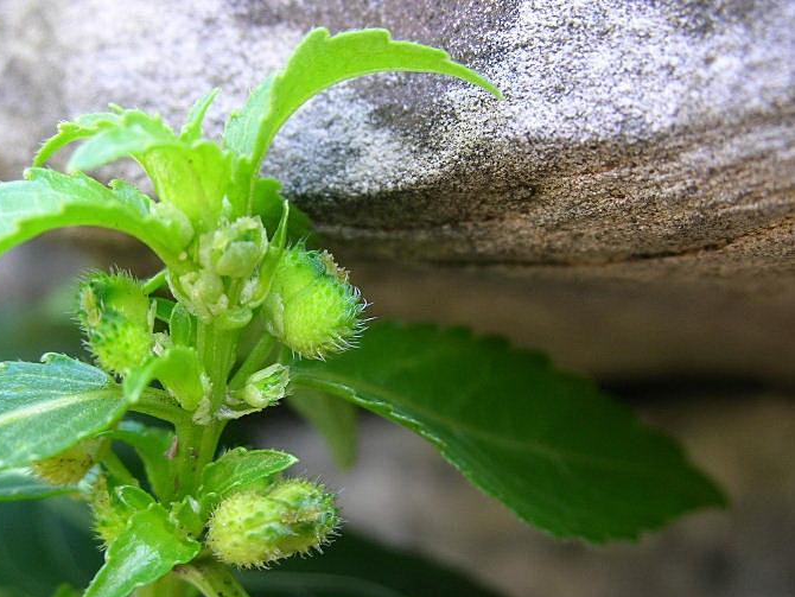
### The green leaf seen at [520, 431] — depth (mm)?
It's 116 mm away.

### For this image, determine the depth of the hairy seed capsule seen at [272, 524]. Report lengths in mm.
Maybe 90 mm.

